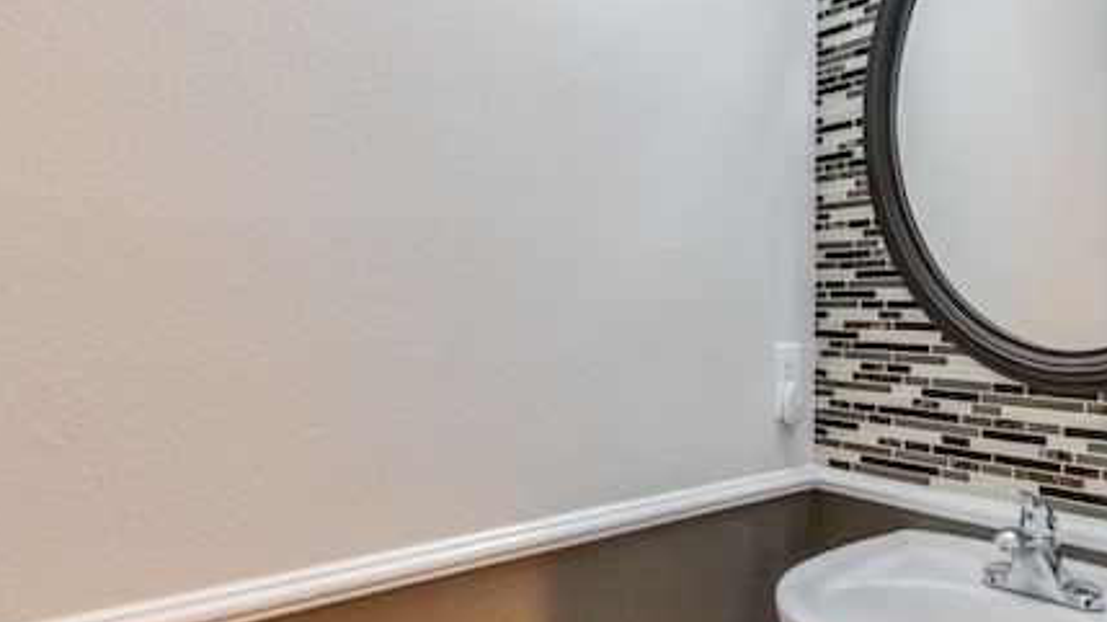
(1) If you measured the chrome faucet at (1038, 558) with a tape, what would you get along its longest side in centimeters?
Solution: 15.2 centimeters.
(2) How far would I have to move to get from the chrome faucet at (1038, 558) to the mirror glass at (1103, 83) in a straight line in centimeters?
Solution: 55.2 centimeters.
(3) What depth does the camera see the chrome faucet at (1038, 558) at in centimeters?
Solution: 103.3 centimeters.
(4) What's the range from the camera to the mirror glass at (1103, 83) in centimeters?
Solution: 106.7 centimeters.
